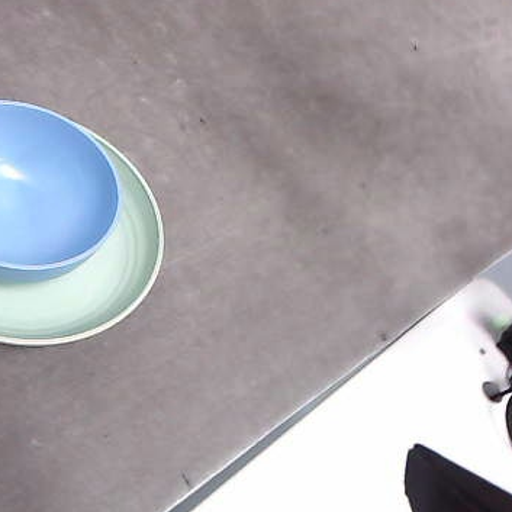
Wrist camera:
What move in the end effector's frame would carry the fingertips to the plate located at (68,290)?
6.8 cm to the left, 7.8 cm down, 32.7 cm forward.
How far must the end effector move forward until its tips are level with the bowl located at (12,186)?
37.7 cm.
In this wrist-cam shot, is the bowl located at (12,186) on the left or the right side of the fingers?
Left.
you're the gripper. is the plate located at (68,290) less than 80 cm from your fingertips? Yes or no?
Yes.
